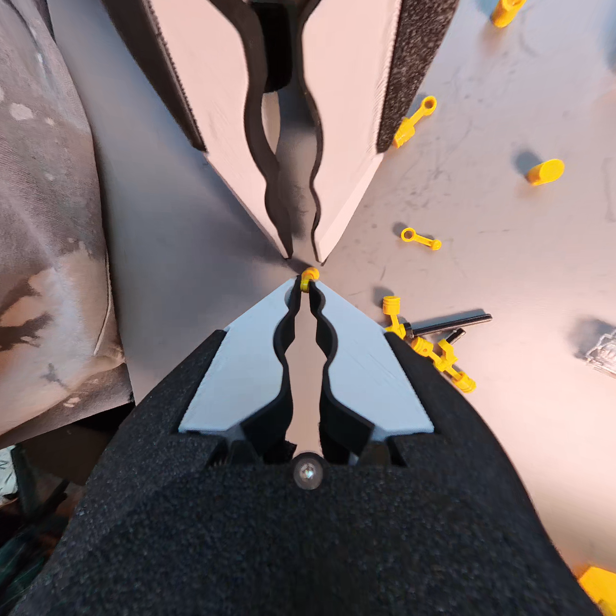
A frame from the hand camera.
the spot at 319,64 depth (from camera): 7.2 cm
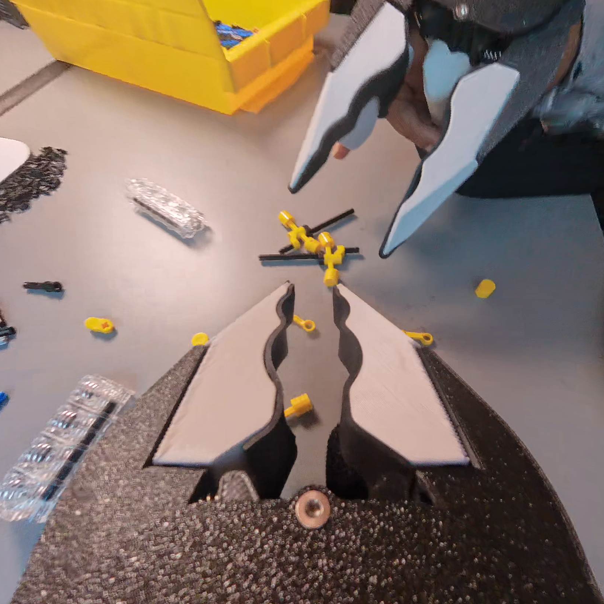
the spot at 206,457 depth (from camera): 6.3 cm
